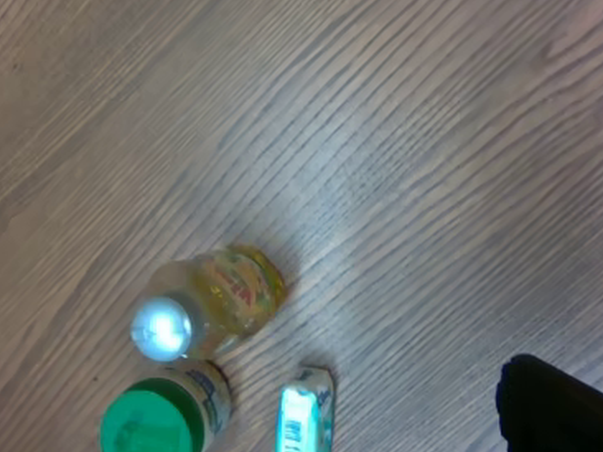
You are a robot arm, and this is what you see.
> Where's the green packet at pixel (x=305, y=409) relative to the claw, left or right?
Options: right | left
right
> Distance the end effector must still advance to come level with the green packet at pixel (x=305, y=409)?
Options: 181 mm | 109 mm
181 mm
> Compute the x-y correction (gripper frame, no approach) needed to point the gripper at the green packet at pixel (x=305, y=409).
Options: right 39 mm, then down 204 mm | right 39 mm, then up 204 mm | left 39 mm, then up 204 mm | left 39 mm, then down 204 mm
right 39 mm, then down 204 mm
